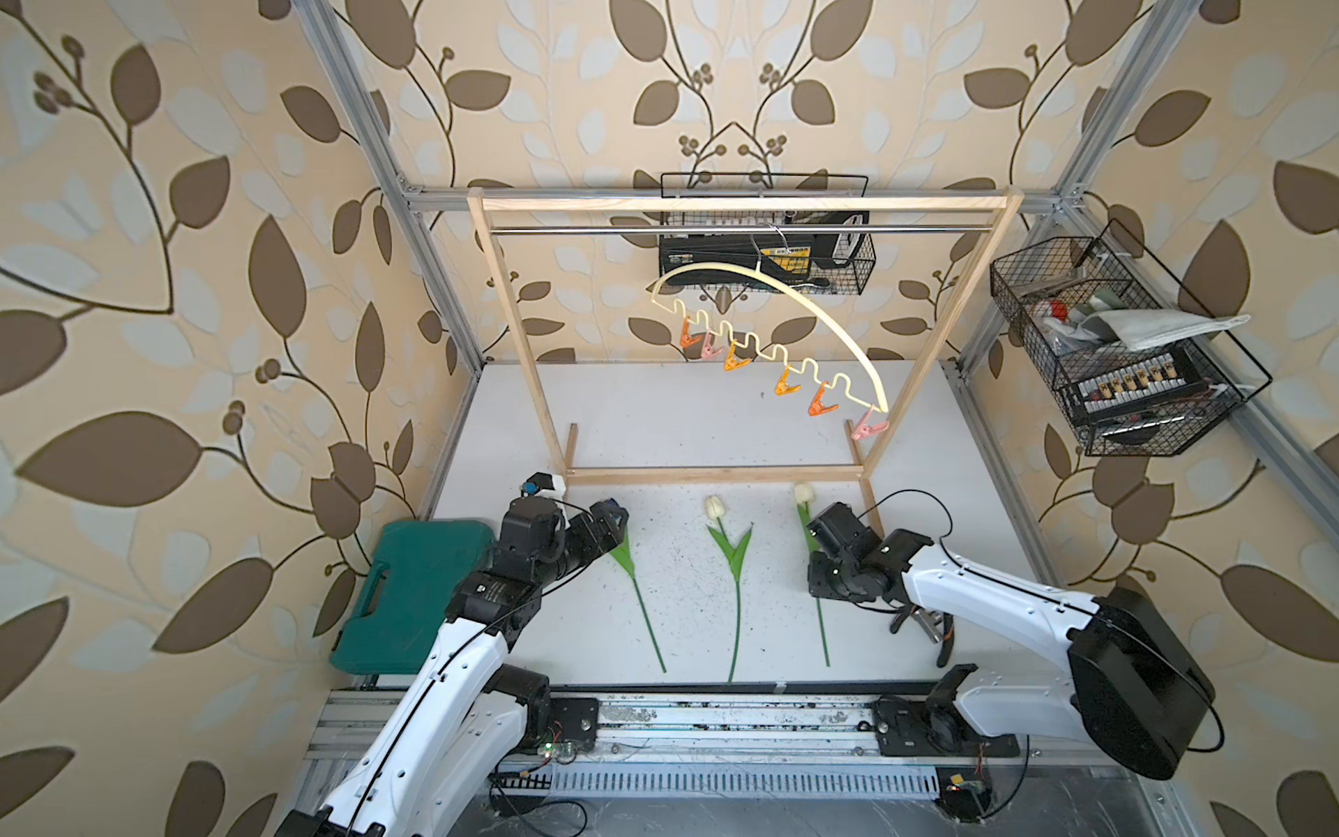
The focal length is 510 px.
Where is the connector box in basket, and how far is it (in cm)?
(1097, 393), 71.1 cm
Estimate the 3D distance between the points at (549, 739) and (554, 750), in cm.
1.7
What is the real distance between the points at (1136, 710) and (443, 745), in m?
0.589
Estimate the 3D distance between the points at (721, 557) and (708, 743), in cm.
28.6
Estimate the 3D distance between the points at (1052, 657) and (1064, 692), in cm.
6.7
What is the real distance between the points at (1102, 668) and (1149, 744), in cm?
6.7
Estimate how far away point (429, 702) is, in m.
0.472
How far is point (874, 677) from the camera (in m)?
0.805
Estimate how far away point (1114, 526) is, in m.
0.848
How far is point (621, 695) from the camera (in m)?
0.784
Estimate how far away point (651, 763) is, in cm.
72.9
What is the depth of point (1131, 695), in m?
0.415
